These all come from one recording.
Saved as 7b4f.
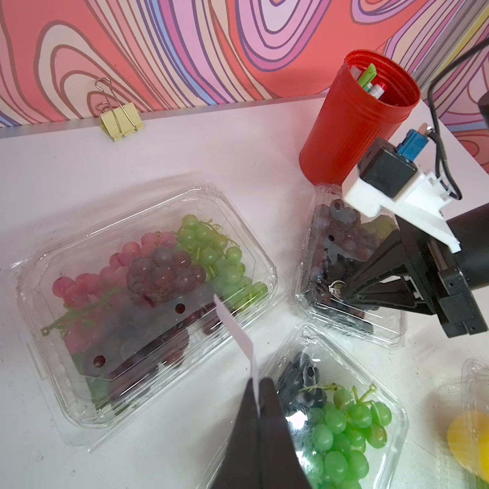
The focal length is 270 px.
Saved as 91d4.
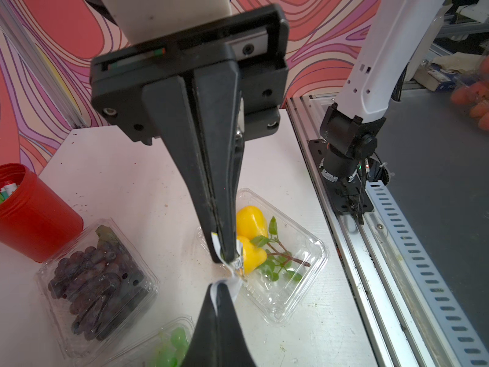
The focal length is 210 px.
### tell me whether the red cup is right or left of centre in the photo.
left

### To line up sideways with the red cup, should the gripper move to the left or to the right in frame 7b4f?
right

